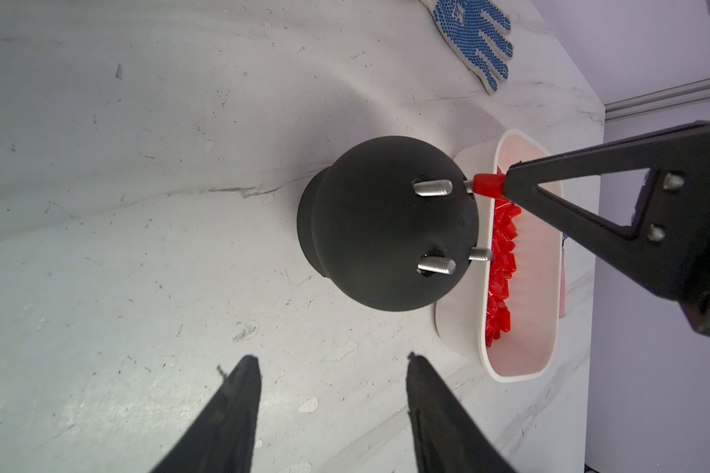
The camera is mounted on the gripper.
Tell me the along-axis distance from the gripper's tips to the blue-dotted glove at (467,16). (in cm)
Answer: 38 cm.
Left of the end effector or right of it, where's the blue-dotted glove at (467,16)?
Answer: Right.
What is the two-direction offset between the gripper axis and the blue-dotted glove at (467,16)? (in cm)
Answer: Right: 17 cm / up: 12 cm.
